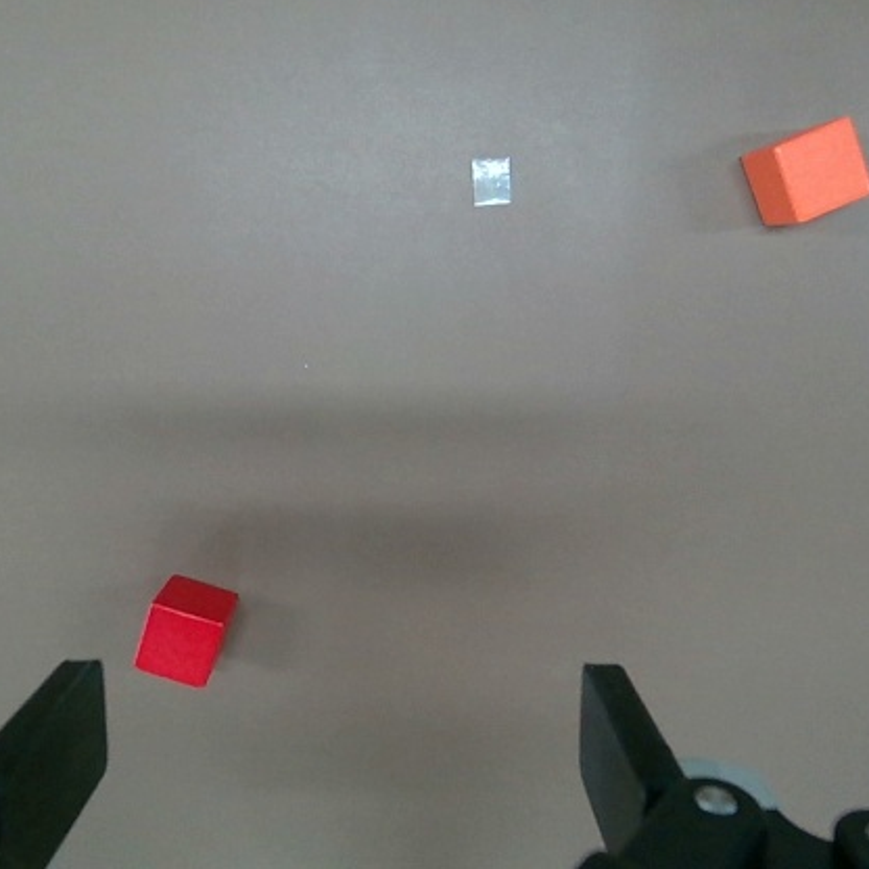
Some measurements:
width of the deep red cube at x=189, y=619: 5.0 centimetres
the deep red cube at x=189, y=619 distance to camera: 51.0 centimetres
